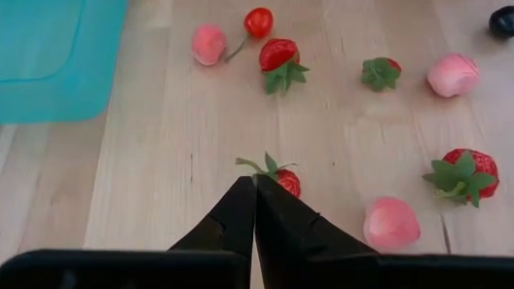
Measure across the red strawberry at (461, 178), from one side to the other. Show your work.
Real size: about 3.1 cm
Edge pixels: (455, 200), (469, 150)
Size in pixels = sqrt((469 - 455)^2 + (200 - 150)^2) = 52 px
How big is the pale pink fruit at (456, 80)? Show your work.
Real size: about 2.8 cm
Edge pixels: (442, 59), (465, 92)
Size in pixels = sqrt((465 - 442)^2 + (92 - 59)^2) = 40 px
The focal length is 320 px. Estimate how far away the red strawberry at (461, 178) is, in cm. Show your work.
Distance from the camera = focal length * real size / size in pixels = 320 * 3.1 / 52 = 19.1 cm
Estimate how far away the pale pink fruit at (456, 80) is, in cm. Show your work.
Distance from the camera = focal length * real size / size in pixels = 320 * 2.8 / 40 = 22.4 cm
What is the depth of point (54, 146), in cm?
25.2
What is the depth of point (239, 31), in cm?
28.3
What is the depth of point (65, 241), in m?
0.21
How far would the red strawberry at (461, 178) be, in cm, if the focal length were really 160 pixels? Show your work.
Distance from the camera = focal length * real size / size in pixels = 160 * 3.1 / 52 = 9.5 cm
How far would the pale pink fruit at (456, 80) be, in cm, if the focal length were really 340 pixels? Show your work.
Distance from the camera = focal length * real size / size in pixels = 340 * 2.8 / 40 = 23.8 cm
